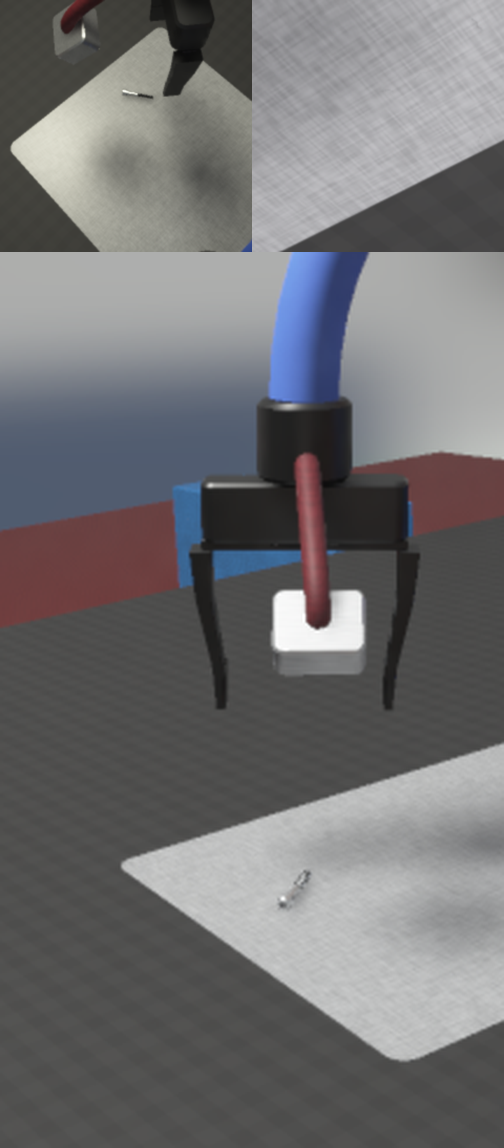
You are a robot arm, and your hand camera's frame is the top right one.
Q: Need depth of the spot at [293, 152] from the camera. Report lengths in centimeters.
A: Close to 25.0 centimeters.
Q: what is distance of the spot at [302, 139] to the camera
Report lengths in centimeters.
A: About 24.6 centimeters from the camera.
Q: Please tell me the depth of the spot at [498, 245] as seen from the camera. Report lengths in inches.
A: 11.7 inches, roughly.
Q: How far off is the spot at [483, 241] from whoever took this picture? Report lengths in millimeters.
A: Estimated at 295 millimeters.
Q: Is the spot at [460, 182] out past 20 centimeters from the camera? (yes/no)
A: yes
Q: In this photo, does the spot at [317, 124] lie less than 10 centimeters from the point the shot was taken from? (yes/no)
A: no
